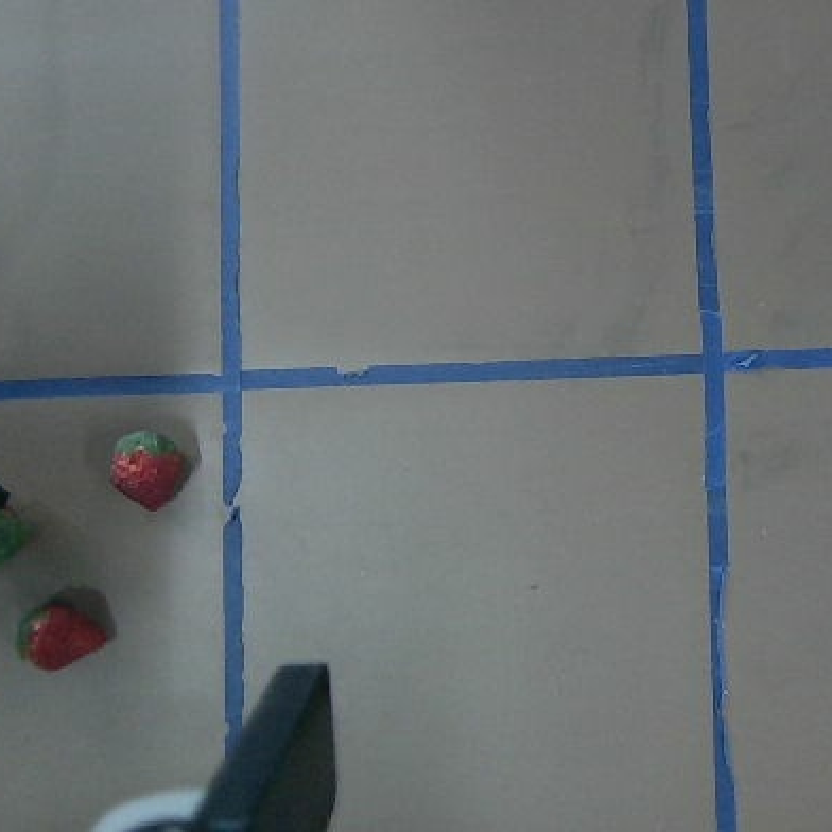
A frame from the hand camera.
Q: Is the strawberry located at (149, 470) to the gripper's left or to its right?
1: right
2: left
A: 2
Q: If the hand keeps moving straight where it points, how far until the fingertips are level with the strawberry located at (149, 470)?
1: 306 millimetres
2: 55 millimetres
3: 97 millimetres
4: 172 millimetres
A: 1
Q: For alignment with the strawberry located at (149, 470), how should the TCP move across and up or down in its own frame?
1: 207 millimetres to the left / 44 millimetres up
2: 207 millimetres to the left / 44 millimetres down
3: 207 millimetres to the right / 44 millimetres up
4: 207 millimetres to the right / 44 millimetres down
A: 2
